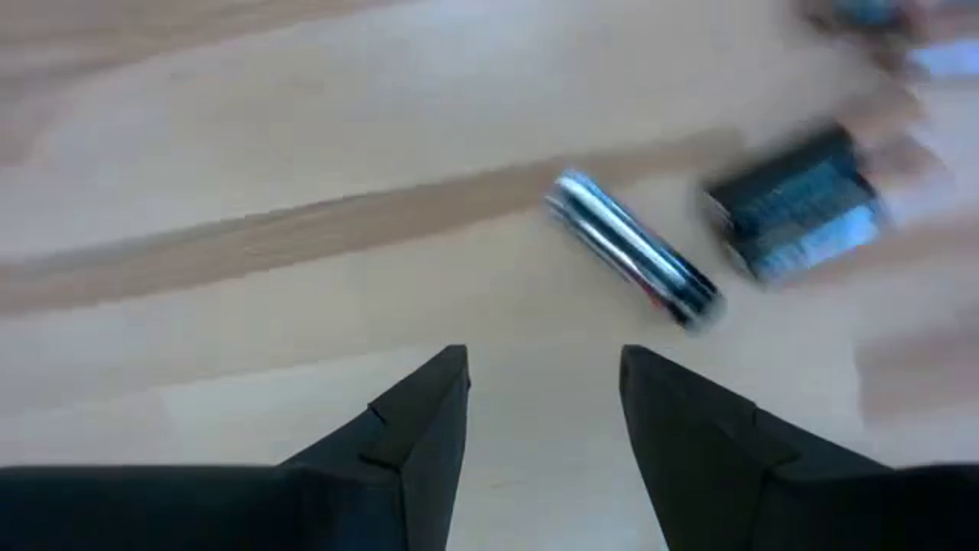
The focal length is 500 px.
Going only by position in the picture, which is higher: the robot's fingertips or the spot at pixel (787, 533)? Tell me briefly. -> The robot's fingertips are higher in the picture.
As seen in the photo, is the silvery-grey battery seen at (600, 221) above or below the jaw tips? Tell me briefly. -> The silvery-grey battery seen at (600, 221) appears above the jaw tips in the photo.
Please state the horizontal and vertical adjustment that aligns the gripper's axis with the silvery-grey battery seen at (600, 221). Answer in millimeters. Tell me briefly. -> Move the gripper 18 millimeters right and 26 millimeters up.
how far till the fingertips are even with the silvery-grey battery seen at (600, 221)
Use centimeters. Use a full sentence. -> Only counting the approach direction, the silvery-grey battery seen at (600, 221) is forward of the fingertip plane by 3.1 centimeters.
